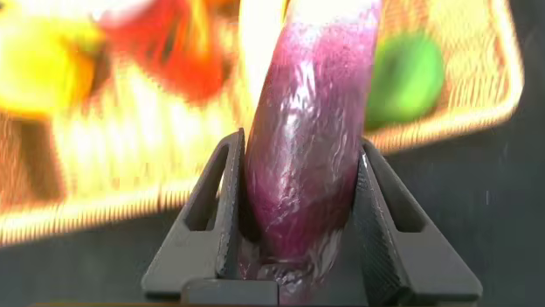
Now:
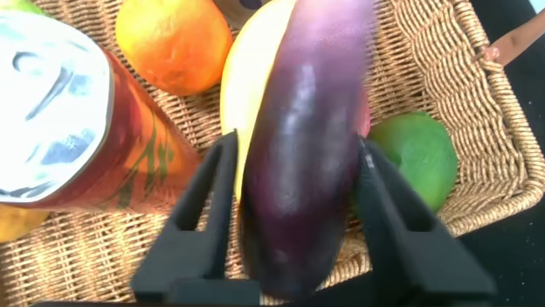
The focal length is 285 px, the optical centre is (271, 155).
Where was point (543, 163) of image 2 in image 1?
[522, 82]
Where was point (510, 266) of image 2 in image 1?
[480, 183]
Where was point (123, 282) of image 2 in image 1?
[148, 164]
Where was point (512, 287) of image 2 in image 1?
[478, 200]
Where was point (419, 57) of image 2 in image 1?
out of view
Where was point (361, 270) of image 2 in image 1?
hidden
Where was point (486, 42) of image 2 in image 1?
out of view
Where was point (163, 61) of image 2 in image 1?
out of view
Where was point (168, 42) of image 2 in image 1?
out of view
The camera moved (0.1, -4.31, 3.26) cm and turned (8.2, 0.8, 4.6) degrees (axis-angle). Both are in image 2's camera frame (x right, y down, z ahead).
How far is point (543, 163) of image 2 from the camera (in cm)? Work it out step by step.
In image 1: (522, 82)
Lens distortion: small
With the camera's turn undone = (522, 82) rotated by (-8.2, -0.8, -4.6) degrees = (503, 106)
Shift in y = 106 − 163 = -57 px
Pixels from centre = 106 − 155 = -49 px
Depth = (focal length × move down − pixels from centre × move ahead) ÷ shift = (285 × (-4.31) − (-49) × 3.26) ÷ (-57) = (-1228.35 − (-159.74)) ÷ (-57) = -1068.61 ÷ (-57) = 18.7 cm
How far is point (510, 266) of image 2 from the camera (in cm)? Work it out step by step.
In image 1: (480, 183)
Lens distortion: small
With the camera's turn undone = (480, 183) rotated by (-8.2, -0.8, -4.6) degrees = (481, 207)
Shift in y = 207 − 266 = -59 px
Pixels from centre = 207 − 155 = 52 px
Depth = (focal length × move down − pixels from centre × move ahead) ÷ shift = (285 × (-4.31) − 52 × 3.26) ÷ (-59) = (-1228.35 − 169.52) ÷ (-59) = -1397.87 ÷ (-59) = 23.7 cm
